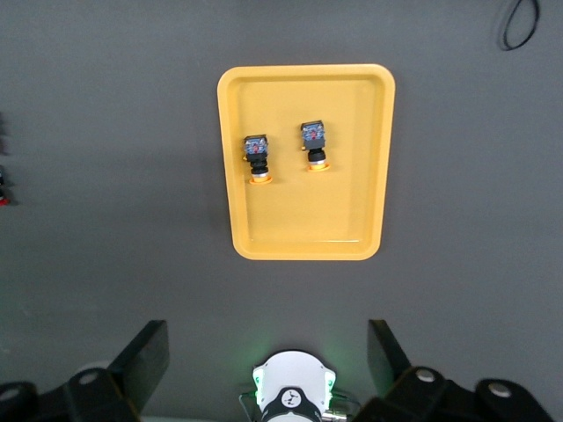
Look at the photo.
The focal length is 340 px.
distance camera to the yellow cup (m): Not in frame.
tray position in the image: <303, 228>
